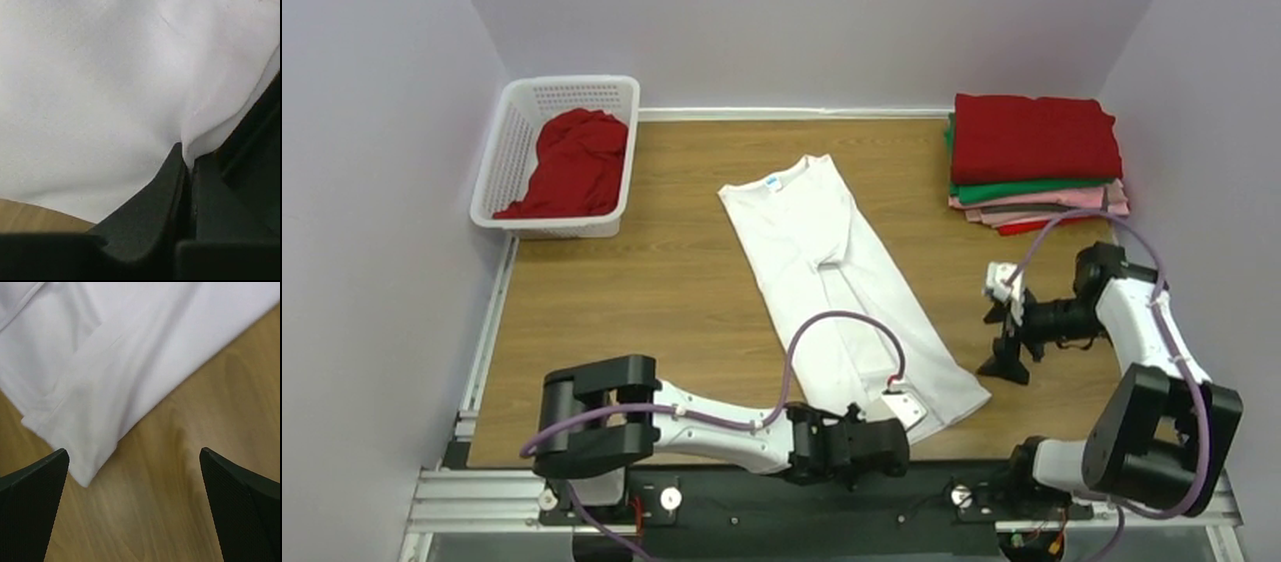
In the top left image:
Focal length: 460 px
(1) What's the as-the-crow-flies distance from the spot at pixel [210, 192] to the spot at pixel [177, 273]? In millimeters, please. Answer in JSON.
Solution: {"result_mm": 70}
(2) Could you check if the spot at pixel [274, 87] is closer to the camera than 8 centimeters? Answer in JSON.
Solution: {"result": false}
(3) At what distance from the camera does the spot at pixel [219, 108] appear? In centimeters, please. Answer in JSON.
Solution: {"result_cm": 13.7}
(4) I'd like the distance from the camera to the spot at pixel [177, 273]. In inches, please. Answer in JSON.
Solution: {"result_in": 1.3}
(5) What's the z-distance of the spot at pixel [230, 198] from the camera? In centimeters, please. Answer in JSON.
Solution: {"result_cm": 10.0}
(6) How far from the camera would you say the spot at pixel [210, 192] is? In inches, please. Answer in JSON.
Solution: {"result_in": 4.1}
